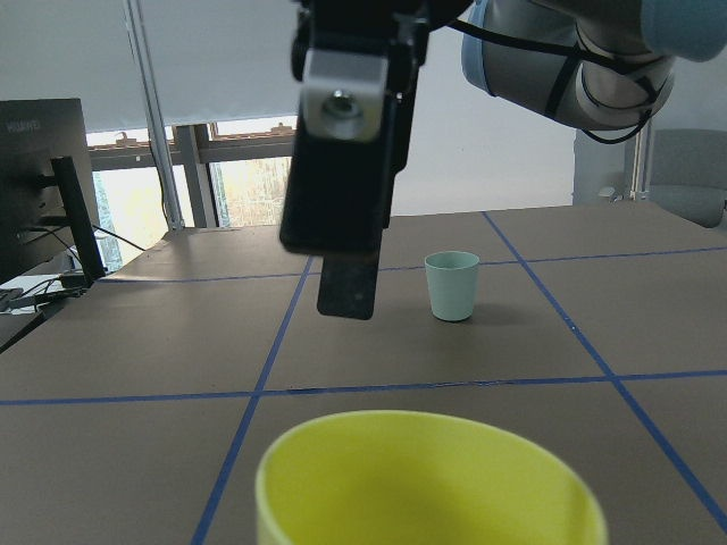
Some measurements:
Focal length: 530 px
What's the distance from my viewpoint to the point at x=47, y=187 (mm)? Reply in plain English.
Around 1069 millimetres.
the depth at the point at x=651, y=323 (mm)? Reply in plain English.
Depth: 708 millimetres.
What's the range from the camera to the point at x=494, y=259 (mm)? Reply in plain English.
That's 987 millimetres.
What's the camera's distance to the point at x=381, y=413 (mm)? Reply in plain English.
Close to 164 millimetres.
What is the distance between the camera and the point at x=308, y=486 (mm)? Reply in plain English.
Roughly 147 millimetres.
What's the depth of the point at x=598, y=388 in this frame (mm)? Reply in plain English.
About 574 millimetres from the camera.
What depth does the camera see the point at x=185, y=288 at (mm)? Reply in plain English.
About 946 millimetres.
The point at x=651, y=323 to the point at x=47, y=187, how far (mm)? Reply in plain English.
My estimate is 1118 millimetres.
